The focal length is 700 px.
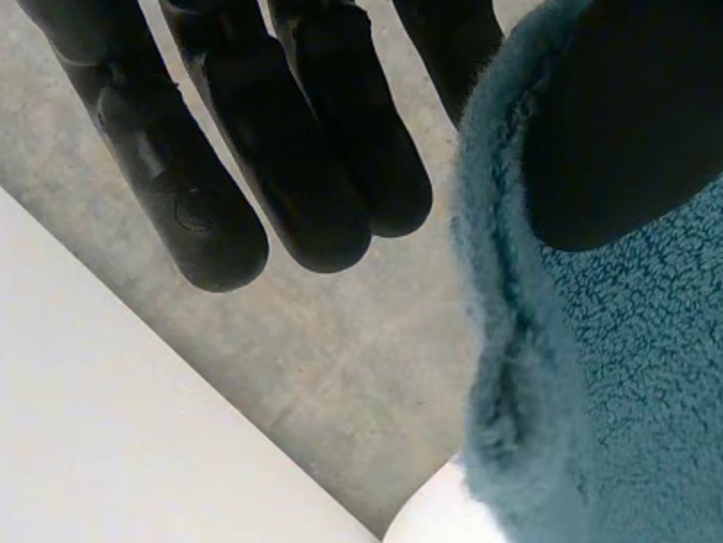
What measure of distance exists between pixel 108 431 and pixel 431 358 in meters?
0.274

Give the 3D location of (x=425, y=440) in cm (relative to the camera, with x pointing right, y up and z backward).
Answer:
(5.9, -15.4, -63.3)

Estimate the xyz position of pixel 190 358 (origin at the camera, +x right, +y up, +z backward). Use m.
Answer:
(-0.152, -0.077, -0.635)

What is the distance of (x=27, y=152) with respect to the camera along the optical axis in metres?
0.617

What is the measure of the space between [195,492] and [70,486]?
0.096 metres

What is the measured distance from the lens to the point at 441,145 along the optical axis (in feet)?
1.944

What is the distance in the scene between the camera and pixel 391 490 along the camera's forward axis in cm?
64.1

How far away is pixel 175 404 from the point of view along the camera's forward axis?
56.3cm

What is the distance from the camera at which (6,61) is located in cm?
60.6

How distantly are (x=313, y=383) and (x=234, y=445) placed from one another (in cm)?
9.2

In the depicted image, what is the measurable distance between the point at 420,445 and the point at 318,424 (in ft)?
0.310

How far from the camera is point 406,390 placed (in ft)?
2.059

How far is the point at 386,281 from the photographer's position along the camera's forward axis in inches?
24.18

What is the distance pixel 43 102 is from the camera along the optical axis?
609 mm

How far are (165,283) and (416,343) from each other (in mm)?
228

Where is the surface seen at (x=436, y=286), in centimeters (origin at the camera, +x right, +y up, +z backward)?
(6.6, -1.3, -61.2)

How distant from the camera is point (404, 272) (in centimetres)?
61.2
